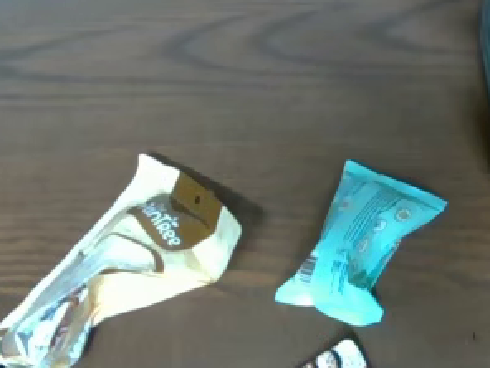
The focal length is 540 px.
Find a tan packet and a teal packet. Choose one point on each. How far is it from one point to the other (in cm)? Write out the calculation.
Tan packet: pixel (154, 249), depth ≈ 39.1 cm
Teal packet: pixel (383, 208), depth ≈ 39.1 cm
Difference across the image ≈ 16.8 cm
Depth difference = 39.1 - 39.1 = 0.0 cm
Total distance = √(difference across the image² + depth difference²) = √(16.8² + 0.0²) = 16.8 cm
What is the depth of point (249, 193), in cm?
45.5
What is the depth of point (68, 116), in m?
0.518
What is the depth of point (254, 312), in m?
0.413
